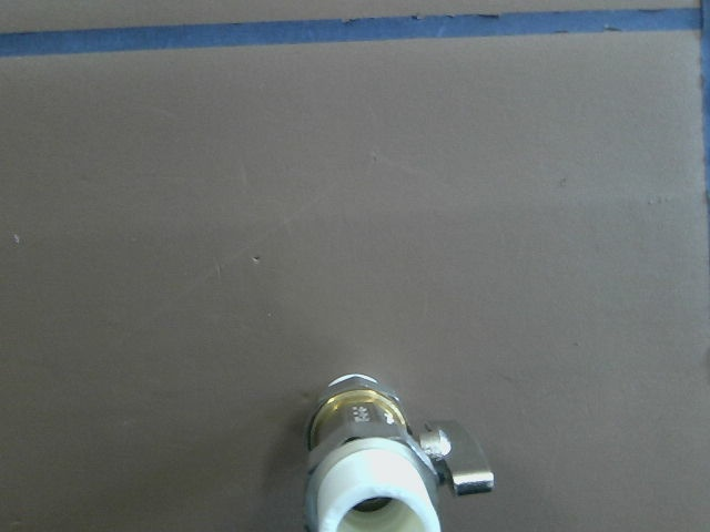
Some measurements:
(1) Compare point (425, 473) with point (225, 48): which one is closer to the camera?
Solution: point (425, 473)
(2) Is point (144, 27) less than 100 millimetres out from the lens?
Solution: no
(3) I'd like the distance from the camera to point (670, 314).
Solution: about 238 millimetres
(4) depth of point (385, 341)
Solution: about 230 millimetres
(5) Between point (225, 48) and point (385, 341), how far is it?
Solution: about 145 millimetres
